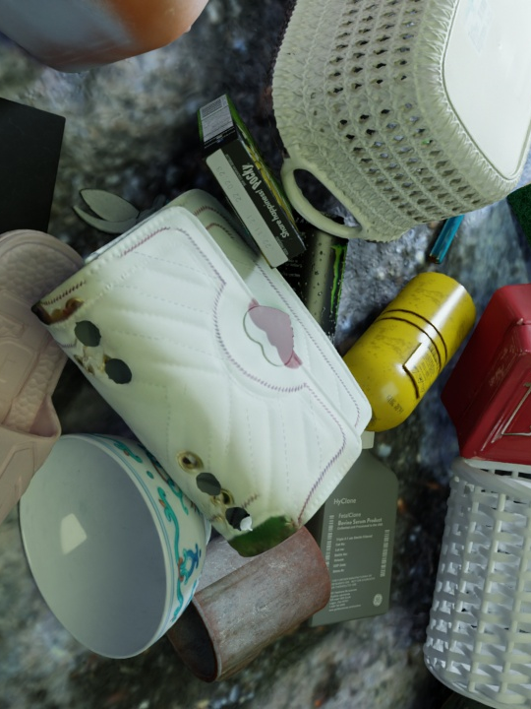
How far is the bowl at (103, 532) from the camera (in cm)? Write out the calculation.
Edges: (41, 467), (177, 620)
Real size: about 13.4 cm
Size in the image = sqrt((177 - 41)^2 + (620 - 467)^2) = 205 px
Focal length: about 900 px
Depth = focal length * real size / size in the image = 900 * 13.4 / 205 = 58.8 cm
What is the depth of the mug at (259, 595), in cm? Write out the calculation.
Edges: (172, 646), (315, 540)
Real size: about 13.4 cm
Size in the image = sqrt((315 - 172)^2 + (646 - 540)^2) = 178 px
Depth = focal length * real size / size in the image = 900 * 13.4 / 178 = 67.8 cm
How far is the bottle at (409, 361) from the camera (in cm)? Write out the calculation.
Edges: (475, 305), (366, 431)
Real size: about 13.4 cm
Size in the image = sqrt((475 - 366)^2 + (431 - 305)^2) = 167 px
Depth = focal length * real size / size in the image = 900 * 13.4 / 167 = 72.2 cm
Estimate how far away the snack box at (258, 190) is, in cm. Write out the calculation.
Edges: (203, 105), (291, 259)
Real size: about 11.9 cm
Size in the image = sqrt((291 - 203)^2 + (259 - 105)^2) = 177 px
Depth = focal length * real size / size in the image = 900 * 11.9 / 177 = 60.5 cm
